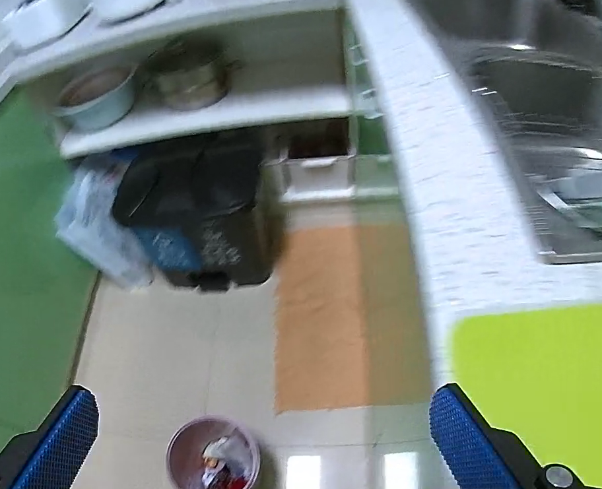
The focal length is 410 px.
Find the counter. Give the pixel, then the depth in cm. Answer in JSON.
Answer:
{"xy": [426, 202], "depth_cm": 30.5}

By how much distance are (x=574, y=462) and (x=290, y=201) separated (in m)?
1.23

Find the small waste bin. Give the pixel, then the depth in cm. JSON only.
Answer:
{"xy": [213, 469], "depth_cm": 88.3}

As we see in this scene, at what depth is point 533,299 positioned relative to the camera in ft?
0.80

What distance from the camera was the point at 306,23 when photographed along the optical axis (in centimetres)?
114.1

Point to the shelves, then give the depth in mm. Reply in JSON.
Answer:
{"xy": [210, 114], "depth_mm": 1135}

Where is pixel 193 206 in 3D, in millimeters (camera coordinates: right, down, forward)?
(-266, -96, 982)

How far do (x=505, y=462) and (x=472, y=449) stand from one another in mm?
12

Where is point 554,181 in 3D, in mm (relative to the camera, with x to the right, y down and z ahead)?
(229, -61, 314)

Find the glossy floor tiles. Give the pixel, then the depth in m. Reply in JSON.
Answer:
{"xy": [156, 347], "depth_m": 1.162}

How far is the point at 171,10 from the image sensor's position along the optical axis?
0.86 meters

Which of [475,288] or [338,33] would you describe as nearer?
[475,288]

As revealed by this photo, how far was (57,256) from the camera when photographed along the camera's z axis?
3.575ft

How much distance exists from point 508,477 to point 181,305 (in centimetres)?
126.2

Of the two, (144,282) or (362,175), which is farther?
(144,282)

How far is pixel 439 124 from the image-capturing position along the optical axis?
0.36 m

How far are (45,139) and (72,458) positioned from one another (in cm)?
125.3

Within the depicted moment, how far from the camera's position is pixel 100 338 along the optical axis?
1.20 metres

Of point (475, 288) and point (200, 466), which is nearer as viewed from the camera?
point (475, 288)

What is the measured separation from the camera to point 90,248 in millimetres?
1108

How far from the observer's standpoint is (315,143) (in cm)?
136.5

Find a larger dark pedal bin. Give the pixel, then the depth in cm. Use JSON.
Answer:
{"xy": [208, 222], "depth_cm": 100.7}
